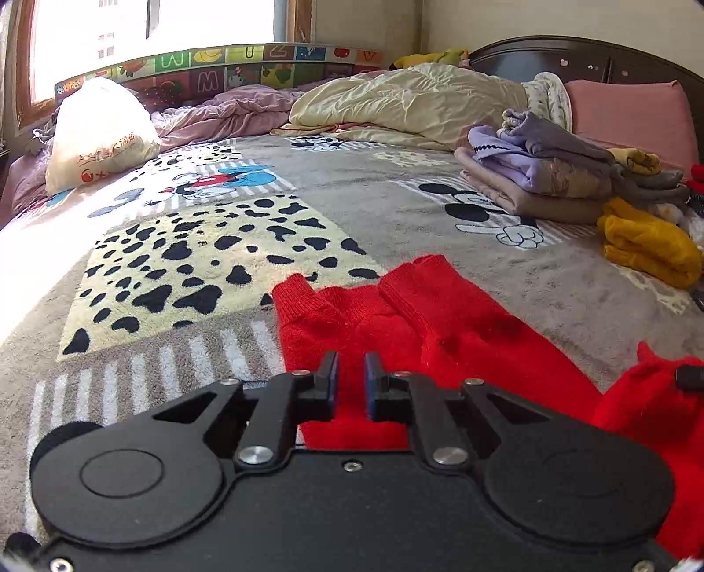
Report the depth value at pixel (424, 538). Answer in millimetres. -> Close to 40mm.
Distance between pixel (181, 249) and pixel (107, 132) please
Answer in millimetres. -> About 704mm apart.
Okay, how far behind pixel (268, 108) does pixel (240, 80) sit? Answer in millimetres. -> My estimate is 192mm.
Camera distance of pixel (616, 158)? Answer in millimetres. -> Around 413mm.
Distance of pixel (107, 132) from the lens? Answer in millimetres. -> Depth: 639mm.
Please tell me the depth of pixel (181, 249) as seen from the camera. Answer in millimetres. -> It's about 314mm away.
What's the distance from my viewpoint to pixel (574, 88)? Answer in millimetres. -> Pixel (574, 88) sits about 802mm away.
